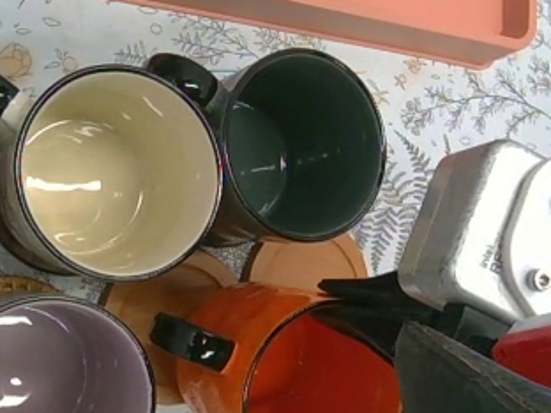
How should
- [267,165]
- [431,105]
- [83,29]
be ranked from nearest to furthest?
[83,29] < [267,165] < [431,105]

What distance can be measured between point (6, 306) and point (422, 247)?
0.160m

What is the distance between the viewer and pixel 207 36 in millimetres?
410

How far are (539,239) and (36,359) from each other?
0.843 feet

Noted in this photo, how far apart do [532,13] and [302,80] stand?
0.724 ft

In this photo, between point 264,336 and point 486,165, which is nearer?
point 486,165

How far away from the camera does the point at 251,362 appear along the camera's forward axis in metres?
0.285

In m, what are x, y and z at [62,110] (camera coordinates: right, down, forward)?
(-0.094, -0.042, 0.301)

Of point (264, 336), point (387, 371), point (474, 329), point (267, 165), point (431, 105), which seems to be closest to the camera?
point (474, 329)

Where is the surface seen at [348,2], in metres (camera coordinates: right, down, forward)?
(0.044, -0.126, 0.447)

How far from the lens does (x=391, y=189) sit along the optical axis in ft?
1.558

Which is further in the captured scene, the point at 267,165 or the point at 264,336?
the point at 267,165

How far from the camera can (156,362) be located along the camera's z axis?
37.6cm

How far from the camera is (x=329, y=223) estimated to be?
34.5 cm

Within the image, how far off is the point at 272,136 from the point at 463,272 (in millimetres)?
256

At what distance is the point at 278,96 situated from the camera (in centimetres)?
38.3

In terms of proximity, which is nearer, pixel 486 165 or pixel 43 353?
pixel 486 165

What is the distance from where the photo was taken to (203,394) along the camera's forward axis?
322mm

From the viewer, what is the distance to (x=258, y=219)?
12.24 inches

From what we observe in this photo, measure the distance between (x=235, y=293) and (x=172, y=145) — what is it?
8.1 cm

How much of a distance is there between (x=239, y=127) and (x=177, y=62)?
3.78 inches

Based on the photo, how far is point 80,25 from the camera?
14.58 inches

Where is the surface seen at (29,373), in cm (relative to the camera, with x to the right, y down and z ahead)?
(-12.5, 8.4, 33.6)
